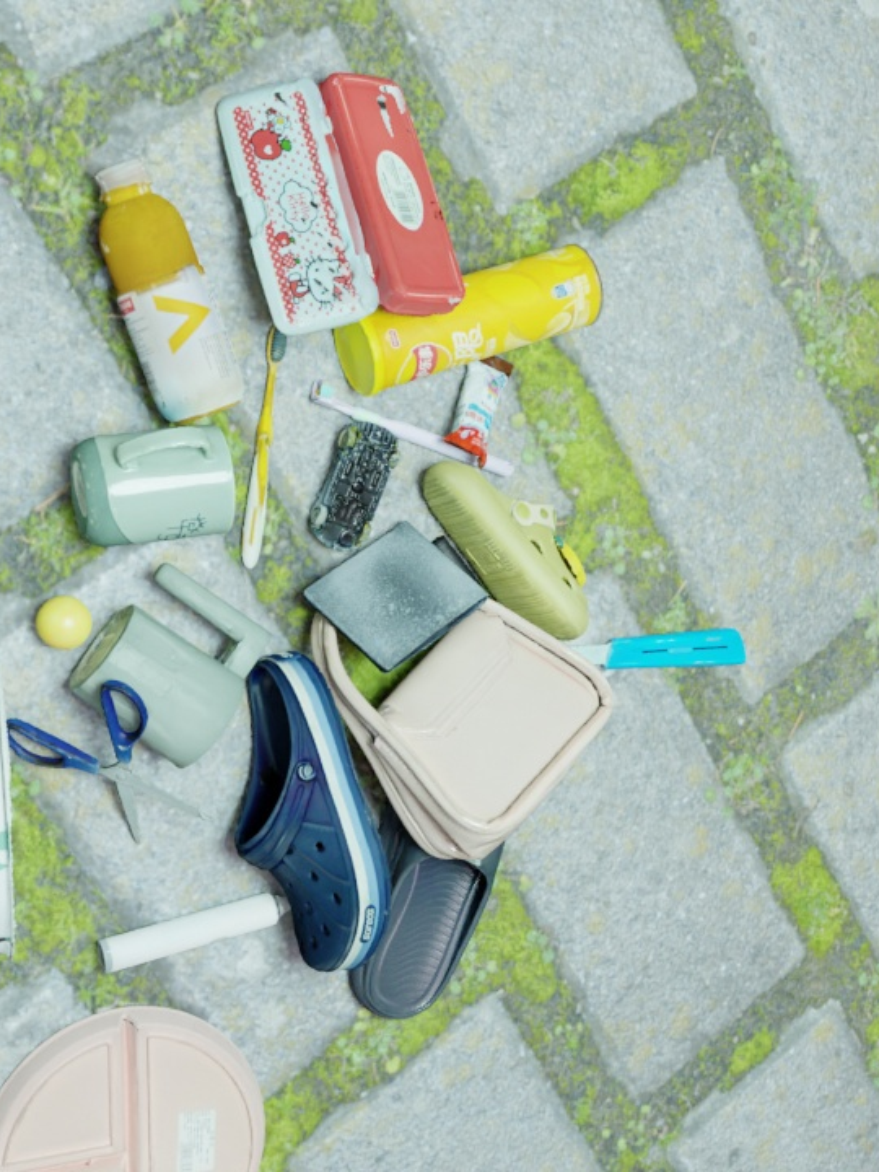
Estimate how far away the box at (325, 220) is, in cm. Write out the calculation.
Opposite edges: (302, 79), (368, 315)
True size parallel to the image plane ≈ 18.4 cm
Size in the image = √((368 - 302)² + (315 - 79)²) = 245 px
Focal length ≈ 1490 px
Distance from the camera = focal length · true size / size in the image = 1490 · 18.4 / 245 = 111.9 cm
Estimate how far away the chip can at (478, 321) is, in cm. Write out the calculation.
Opposite edges: (338, 360), (600, 276)
True size parallel to the image plane ≈ 22.0 cm
Size in the image = √((600 - 338)² + (360 - 276)²) = 275 px
Distance from the camera = focal length · true size / size in the image = 1490 · 22.0 / 275 = 119.2 cm
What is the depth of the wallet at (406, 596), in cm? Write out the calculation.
Opposite edges: (345, 636), (445, 551)
True size parallel to the image plane ≈ 10.3 cm
Size in the image = √((445 - 345)² + (636 - 551)²) = 131 px
Distance from the camera = focal length · true size / size in the image = 1490 · 10.3 / 131 = 117.2 cm
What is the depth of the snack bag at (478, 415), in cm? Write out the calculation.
Opposite edges: (497, 356), (483, 469)
True size parallel to the image plane ≈ 9.3 cm
Size in the image = √((497 - 483)² + (469 - 356)²) = 114 px
Distance from the camera = focal length · true size / size in the image = 1490 · 9.3 / 114 = 121.6 cm
